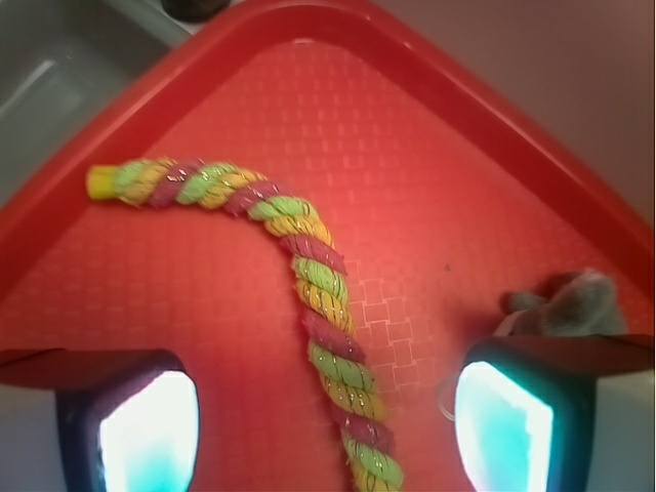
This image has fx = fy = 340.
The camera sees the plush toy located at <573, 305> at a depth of 9 centimeters.
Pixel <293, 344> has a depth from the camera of 13 centimeters.
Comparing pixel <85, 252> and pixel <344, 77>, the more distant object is pixel <344, 77>.
